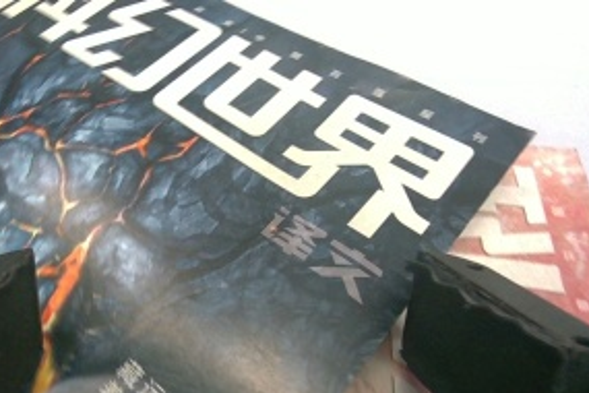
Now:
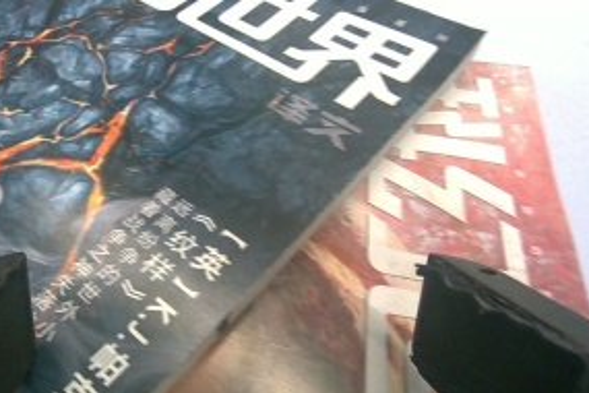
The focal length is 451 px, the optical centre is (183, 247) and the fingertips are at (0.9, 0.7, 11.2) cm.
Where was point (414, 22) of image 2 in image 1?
[444, 114]
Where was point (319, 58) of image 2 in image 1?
[327, 163]
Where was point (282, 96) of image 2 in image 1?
[281, 218]
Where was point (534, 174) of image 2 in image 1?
out of view
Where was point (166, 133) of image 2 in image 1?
[135, 276]
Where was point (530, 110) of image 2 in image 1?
[584, 211]
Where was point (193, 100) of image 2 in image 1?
[170, 225]
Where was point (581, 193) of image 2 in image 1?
out of view
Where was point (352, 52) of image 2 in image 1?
[368, 154]
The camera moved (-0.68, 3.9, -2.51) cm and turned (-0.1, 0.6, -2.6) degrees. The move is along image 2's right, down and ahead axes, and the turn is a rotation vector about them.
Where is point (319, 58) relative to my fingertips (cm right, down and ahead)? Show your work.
Same point in image 1: (327, 163)
Lens distortion: small
With the camera's turn undone = (327, 163) rotated by (0.1, -0.6, 2.6) degrees = (326, 169)
Parallax in y = 169 − 58 = 111 px
Pixels from centre = 169 − 247 = -78 px
Depth = (focal length × move down − pixels from centre × move ahead) / parallax = (451 × 3.9 − (-78) × (-2.51)) / 111 = (1758.9 − 195.78) / 111 = 1563.12 / 111 = 14.1 cm
Right of the camera = (x − centre x) × depth / focal length = (319 − 183) × 14.1 / 451 = 4.3 cm
Down from the camera = (y − centre y) × depth / focal length = (58 − 247) × 14.1 / 451 = -5.9 cm
From the fingertips = (right, down, depth) − fingertips = (4.3, -5.9, 14.1) − (0.9, 0.7, 11.2) = (3.4, -6.6, 2.9) cm
Between the fingers? no
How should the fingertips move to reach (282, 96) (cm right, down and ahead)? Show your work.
Same point in image 1: (281, 218)
Lens distortion: small
With the camera's turn undone = (281, 218) rotated by (0.1, -0.6, 2.6) degrees = (277, 222)
Parallax in y = 222 − 96 = 126 px
Pixels from centre = 222 − 247 = -25 px
Depth = (focal length × move down − pixels from centre × move ahead) / parallax = (451 × 3.9 − (-25) × (-2.51)) / 126 = (1758.9 − 62.75) / 126 = 1696.15 / 126 = 13.5 cm
Right of the camera = (x − centre x) × depth / focal length = (282 − 183) × 13.5 / 451 = 3.0 cm
Down from the camera = (y − centre y) × depth / focal length = (96 − 247) × 13.5 / 451 = -4.5 cm
From the fingertips = (right, down, depth) − fingertips = (3.0, -4.5, 13.5) − (0.9, 0.7, 11.2) = (2.1, -5.2, 2.3) cm
Between the fingers? no
